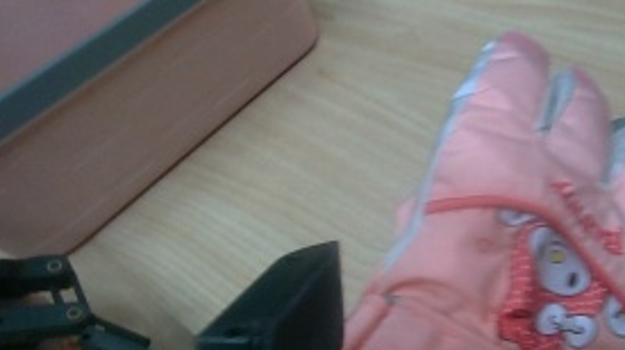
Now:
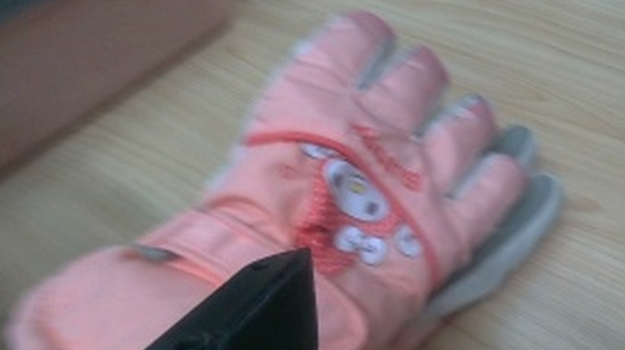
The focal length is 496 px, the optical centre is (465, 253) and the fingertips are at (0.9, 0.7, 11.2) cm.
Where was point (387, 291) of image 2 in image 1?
out of view
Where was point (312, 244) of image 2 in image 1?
[517, 331]
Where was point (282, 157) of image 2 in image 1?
[477, 228]
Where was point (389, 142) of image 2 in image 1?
[584, 196]
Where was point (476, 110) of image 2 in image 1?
out of view
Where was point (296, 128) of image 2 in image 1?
[490, 191]
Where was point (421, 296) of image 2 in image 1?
out of view
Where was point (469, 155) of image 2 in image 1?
out of view
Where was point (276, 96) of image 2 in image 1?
[455, 150]
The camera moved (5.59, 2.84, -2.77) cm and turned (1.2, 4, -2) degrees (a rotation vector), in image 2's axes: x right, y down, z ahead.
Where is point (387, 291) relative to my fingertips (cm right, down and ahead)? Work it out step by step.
In image 1: out of view, so can't triangulate
Depth ≈ 17.4 cm
Right of the camera = (x − centre x) × depth ÷ focal length = (387 − 465) × 17.4 ÷ 496 = -2.7 cm
Down from the camera = (y − centre y) × depth ÷ focal length = (291 − 253) × 17.4 ÷ 496 = 1.3 cm
Offset = (right, down, depth) − fingertips = (-2.7, 1.3, 17.4) − (0.9, 0.7, 11.2) = (-3.6, 0.6, 6.2) cm
Would the fingertips close on that exact spot? no
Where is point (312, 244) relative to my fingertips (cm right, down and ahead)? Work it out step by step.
In image 1: (517, 331)
Lens distortion: small
With the camera's turn undone = (517, 331) rotated by (-1.2, -4, 2) degrees = (479, 342)
Shift in x = 479 − 312 = 167 px
Pixels from centre = 479 − 465 = 14 px
Depth = (focal length × move right − pixels from centre × move ahead) ÷ shift = (496 × 5.59 − 14 × (-2.77)) ÷ 167 = (2772.64 − (-38.78)) ÷ 167 = 2811.42 ÷ 167 = 16.8 cm
Right of the camera = (x − centre x) × depth ÷ focal length = (312 − 465) × 16.8 ÷ 496 = -5.2 cm
Down from the camera = (y − centre y) × depth ÷ focal length = (244 − 253) × 16.8 ÷ 496 = -0.3 cm
Offset = (right, down, depth) − fingertips = (-5.2, -0.3, 16.8) − (0.9, 0.7, 11.2) = (-6.1, -1.0, 5.6) cm
Would the fingertips close on that exact spot? no
